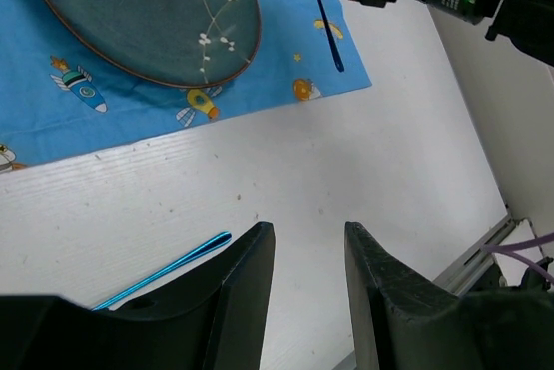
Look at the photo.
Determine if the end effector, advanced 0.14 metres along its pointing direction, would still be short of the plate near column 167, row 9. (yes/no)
yes
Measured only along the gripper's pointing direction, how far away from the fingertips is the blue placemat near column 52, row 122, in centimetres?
Something like 14.8 centimetres.
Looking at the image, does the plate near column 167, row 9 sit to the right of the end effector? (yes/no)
no
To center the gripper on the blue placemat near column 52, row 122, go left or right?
I'd say left.
